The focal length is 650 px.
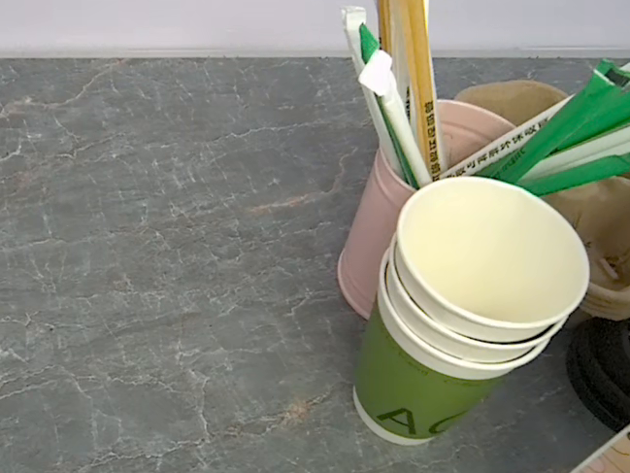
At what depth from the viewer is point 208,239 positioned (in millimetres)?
503

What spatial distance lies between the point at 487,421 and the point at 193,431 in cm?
19.1

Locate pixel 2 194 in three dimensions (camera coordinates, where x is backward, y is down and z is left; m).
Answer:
(-0.489, -0.033, 0.250)

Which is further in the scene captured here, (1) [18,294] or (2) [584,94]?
(1) [18,294]

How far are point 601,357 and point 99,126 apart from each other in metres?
0.41

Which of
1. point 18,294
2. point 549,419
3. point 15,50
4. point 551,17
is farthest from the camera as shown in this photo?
point 551,17

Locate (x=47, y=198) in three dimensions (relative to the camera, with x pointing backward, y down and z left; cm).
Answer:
(-49.7, -3.0, 21.5)

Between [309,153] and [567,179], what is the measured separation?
0.791ft

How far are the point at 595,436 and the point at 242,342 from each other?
231 mm

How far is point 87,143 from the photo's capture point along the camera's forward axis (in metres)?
0.54

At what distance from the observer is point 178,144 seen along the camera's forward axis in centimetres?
56.5

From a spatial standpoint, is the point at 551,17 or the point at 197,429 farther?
the point at 551,17

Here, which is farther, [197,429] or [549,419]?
[549,419]

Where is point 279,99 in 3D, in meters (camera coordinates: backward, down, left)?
(-0.628, -0.115, 0.040)

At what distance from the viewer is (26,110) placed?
556 millimetres

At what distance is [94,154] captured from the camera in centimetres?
53.7

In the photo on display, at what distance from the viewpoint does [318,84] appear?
653 millimetres

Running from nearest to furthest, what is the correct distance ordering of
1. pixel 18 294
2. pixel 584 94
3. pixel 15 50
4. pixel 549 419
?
pixel 584 94 → pixel 18 294 → pixel 549 419 → pixel 15 50

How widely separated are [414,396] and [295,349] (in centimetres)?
10.0

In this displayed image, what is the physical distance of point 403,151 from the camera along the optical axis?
14.92 inches

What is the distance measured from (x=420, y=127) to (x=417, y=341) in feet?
0.39

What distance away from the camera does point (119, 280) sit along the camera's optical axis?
18.13 inches

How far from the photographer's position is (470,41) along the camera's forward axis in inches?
29.93
